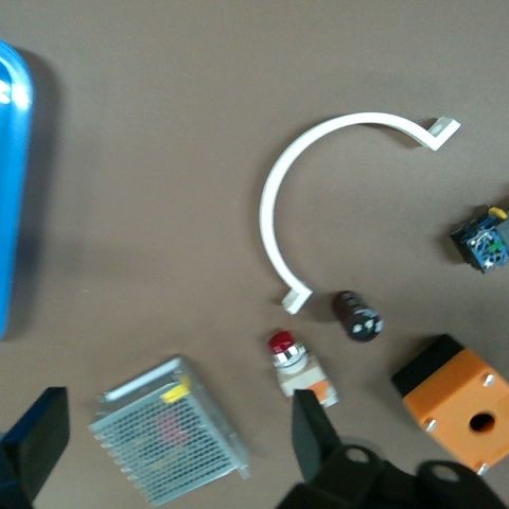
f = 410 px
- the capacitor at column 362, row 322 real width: 2.7 centimeters.
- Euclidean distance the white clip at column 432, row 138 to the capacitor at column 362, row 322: 15.3 centimeters.
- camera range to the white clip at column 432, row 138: 31.3 centimeters.
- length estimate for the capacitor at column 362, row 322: 5.1 centimeters.
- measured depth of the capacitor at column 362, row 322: 33.1 centimeters.
